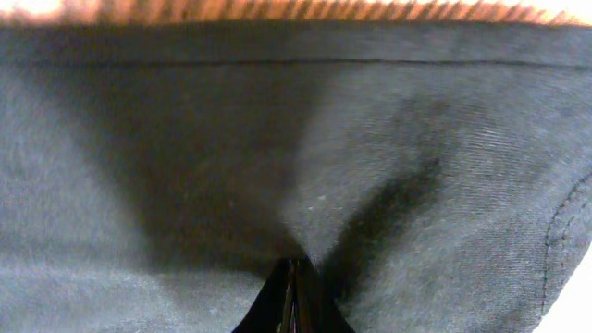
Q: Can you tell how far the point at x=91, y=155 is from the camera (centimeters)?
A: In this image, the depth of the point at x=91, y=155 is roughly 7.7cm.
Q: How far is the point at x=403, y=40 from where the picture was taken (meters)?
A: The camera is separated from the point at x=403, y=40 by 0.070m.
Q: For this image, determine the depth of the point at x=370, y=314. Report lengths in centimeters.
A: The point at x=370, y=314 has a depth from the camera of 10.6cm.
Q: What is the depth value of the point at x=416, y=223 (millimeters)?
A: The point at x=416, y=223 is at a depth of 91mm.
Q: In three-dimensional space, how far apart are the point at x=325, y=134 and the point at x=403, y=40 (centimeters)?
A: Straight-line distance, the point at x=325, y=134 to the point at x=403, y=40: 2.9cm.
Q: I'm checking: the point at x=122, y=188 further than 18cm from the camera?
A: no
